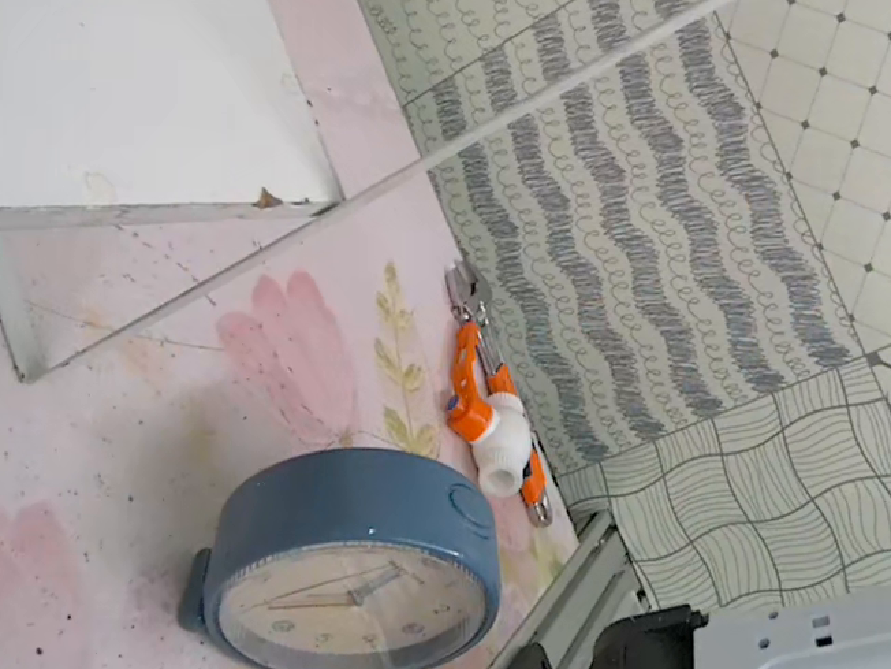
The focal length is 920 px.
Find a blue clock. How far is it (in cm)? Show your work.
Pixel: (347, 572)
Opposite edges: (194, 564), (498, 564)
Span in the image = 498 - 194 = 304 px
Real span ~ 12.5 cm
Depth = focal length * real span / span in the image = 920 * 12.5 / 304 = 37.8 cm
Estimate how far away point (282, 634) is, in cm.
41.3
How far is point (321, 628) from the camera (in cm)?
41.2
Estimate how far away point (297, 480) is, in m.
0.368
